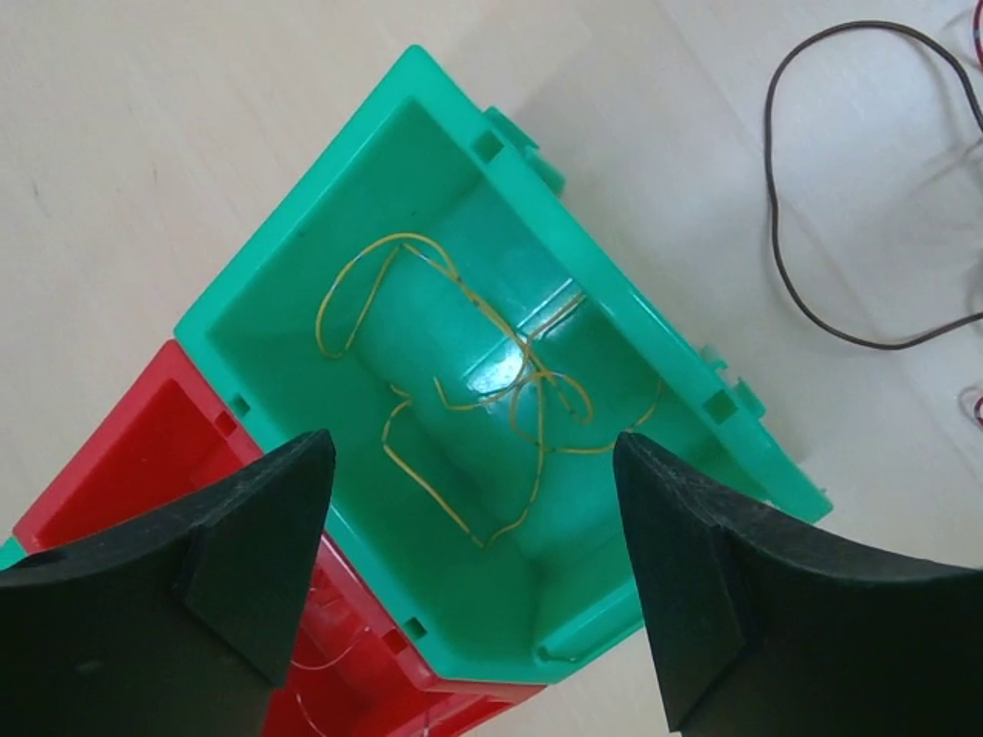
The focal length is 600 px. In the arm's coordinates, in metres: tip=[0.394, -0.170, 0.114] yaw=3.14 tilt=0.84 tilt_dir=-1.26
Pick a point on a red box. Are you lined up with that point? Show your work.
Red box: pixel (169, 441)
Spot straight below the gripper: (558, 395)
Gap right in the picture ≈ -0.152 m
Gap up in the picture ≈ -0.018 m
Picture right, in the arm's axes = (cos(yaw), sin(yaw)) = (cos(3.14), sin(3.14)) = (-1.000, 0.002)
Picture up, in the arm's axes = (-sin(yaw), cos(yaw)) = (-0.002, -1.000)
Move = gap right · picture right + gap up · picture up = -0.152 · (-1.000, 0.002) + (-0.018) · (-0.002, -1.000) = (0.152, 0.018) m
Goal = tip + move = (0.394, -0.170) + (0.152, 0.018) = (0.546, -0.152) m
Distance to move = √(0.152² + 0.018²) = 0.153 m
Lined up (within 0.02 m)? 0.153 ≥ 0.02, so no
